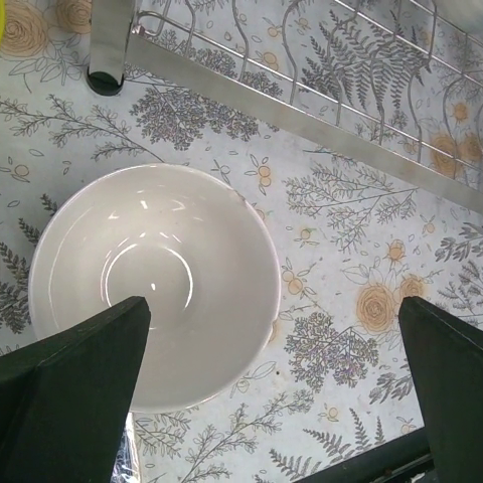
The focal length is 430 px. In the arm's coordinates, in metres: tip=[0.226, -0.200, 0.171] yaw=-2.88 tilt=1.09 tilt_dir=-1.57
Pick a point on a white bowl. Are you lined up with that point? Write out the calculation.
White bowl: at (157, 235)
Where the gripper would land if lowered straight down: (180, 307)
Offset right in the picture ≈ -0.018 m
Offset up in the picture ≈ 0.043 m
Picture right, in the arm's axes = (cos(yaw), sin(yaw)) = (cos(-2.88), sin(-2.88)) = (-0.966, -0.259)
Picture up, in the arm's axes = (-sin(yaw), cos(yaw)) = (0.259, -0.966)
Move = offset right × picture right + offset up × picture up = -0.018 × (-0.966, -0.259) + 0.043 × (0.259, -0.966) = (0.029, -0.037) m
New position = tip + move = (0.226, -0.200) + (0.029, -0.037) = (0.255, -0.237) m
Length of the move = √(0.029² + (-0.037)²) = 0.047 m
Lined up (within 0.02 m)? 0.047 ≥ 0.02, so no
